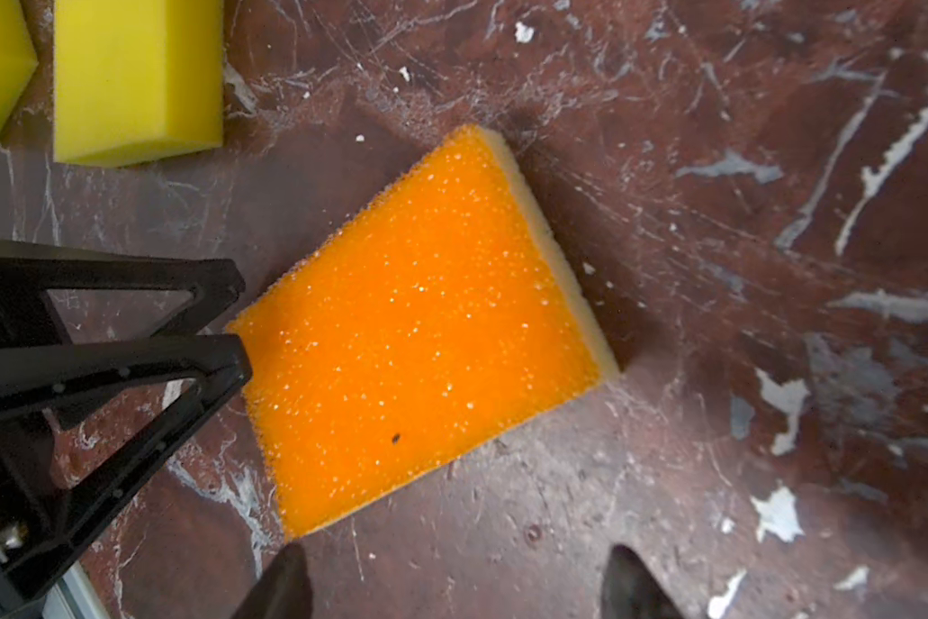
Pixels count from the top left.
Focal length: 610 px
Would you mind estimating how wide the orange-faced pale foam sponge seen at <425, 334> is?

~6.9 cm

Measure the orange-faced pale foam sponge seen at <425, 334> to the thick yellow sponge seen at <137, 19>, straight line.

~17.0 cm

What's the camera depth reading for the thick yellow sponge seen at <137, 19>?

~23.6 cm

